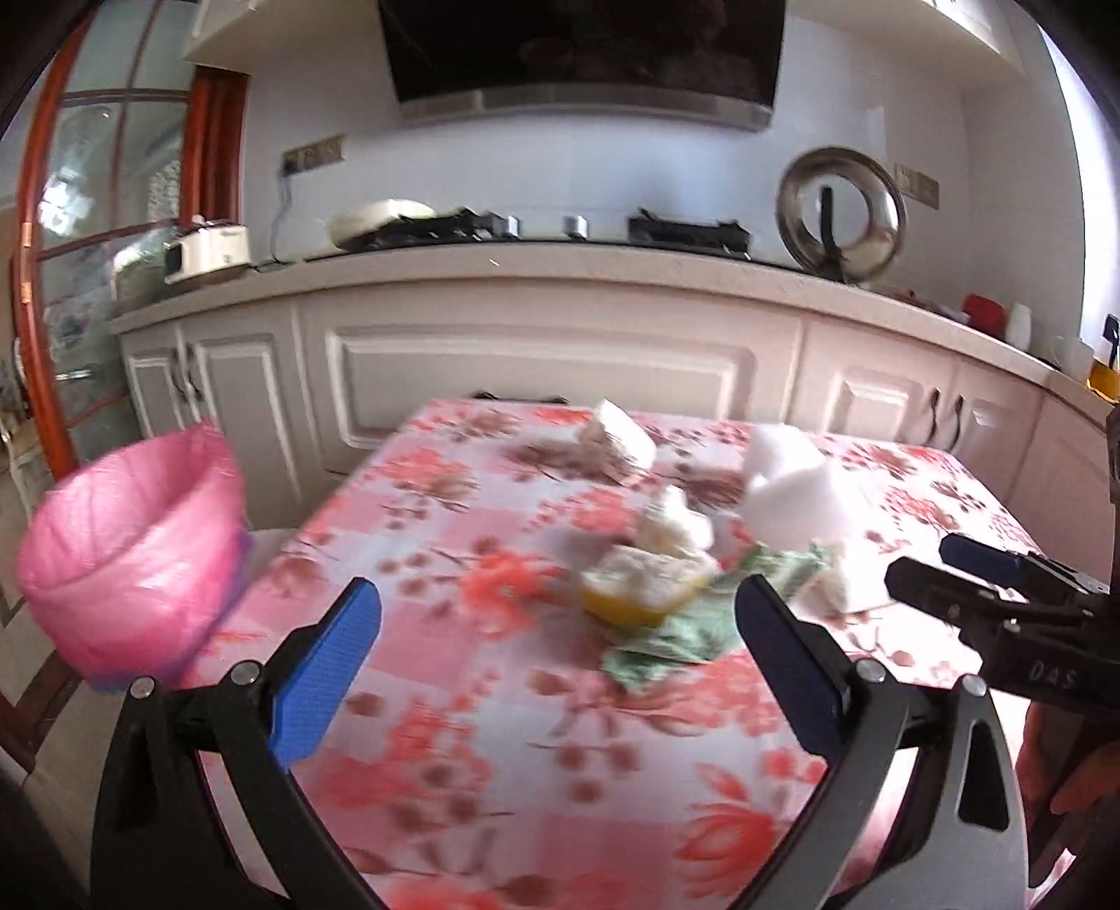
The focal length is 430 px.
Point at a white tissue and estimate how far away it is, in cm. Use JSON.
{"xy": [616, 446], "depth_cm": 37.7}
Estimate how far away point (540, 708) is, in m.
0.194
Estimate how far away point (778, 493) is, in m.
0.269
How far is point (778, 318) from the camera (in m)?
0.473
